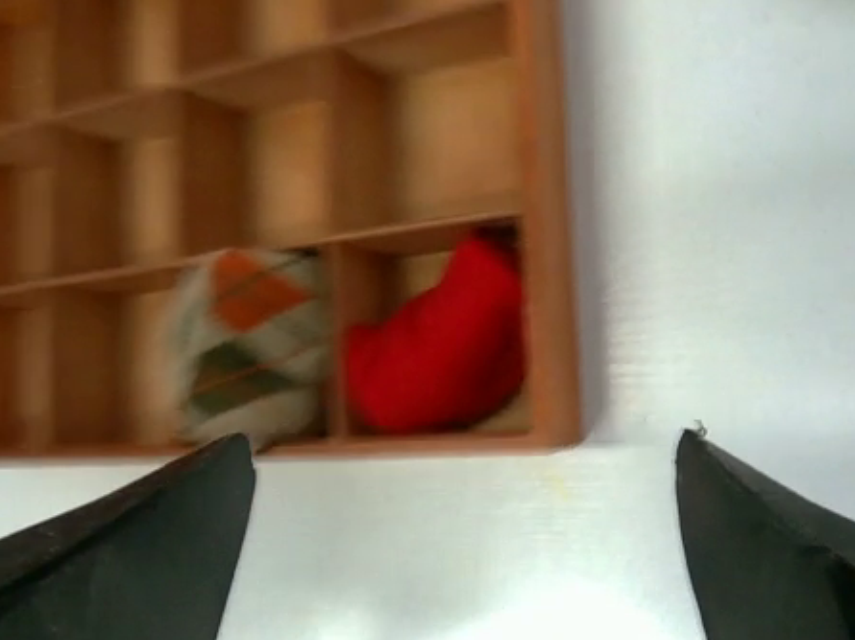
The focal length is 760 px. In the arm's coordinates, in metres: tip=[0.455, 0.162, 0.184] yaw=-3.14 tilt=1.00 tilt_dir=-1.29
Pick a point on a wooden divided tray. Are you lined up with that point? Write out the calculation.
Wooden divided tray: pixel (324, 77)
Where the gripper would land if lowered straight down: (641, 431)
Gap right in the image ~ -0.122 m
Gap up in the image ~ 0.148 m
Image right, in the arm's axes = (cos(yaw), sin(yaw)) = (cos(-3.14), sin(-3.14)) = (-1.000, -0.002)
Image up, in the arm's axes = (-sin(yaw), cos(yaw)) = (0.002, -1.000)
Move = gap right * image right + gap up * image up = -0.122 * (-1.000, -0.002) + 0.148 * (0.002, -1.000) = (0.122, -0.148) m
New position = tip + move = (0.455, 0.162) + (0.122, -0.148) = (0.577, 0.014) m
Length of the move = sqrt(0.122**2 + (-0.148)**2) = 0.192 m
Lined up (within 0.02 m)? 0.192 >= 0.02, so no
